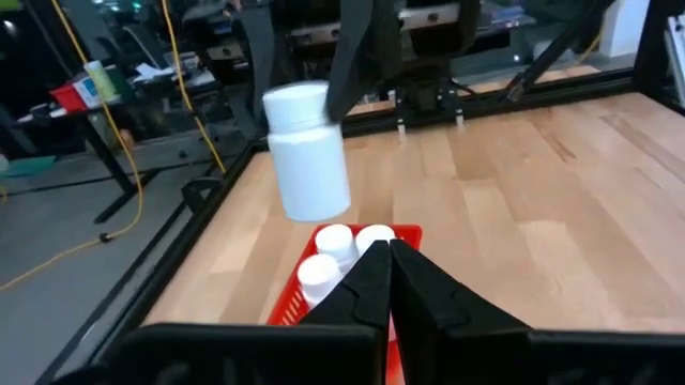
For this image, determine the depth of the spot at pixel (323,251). It's roughly 32.8 cm from the lens.
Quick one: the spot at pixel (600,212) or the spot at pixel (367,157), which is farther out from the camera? The spot at pixel (367,157) is more distant.
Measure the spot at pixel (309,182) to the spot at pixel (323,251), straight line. They're about 15.3 cm apart.
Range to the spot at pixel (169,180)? Close to 297.4 cm.
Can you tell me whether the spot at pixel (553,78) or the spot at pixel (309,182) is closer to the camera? The spot at pixel (309,182) is closer to the camera.
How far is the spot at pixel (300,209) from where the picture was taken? 19.3 cm.
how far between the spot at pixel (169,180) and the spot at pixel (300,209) Close to 316.0 cm.
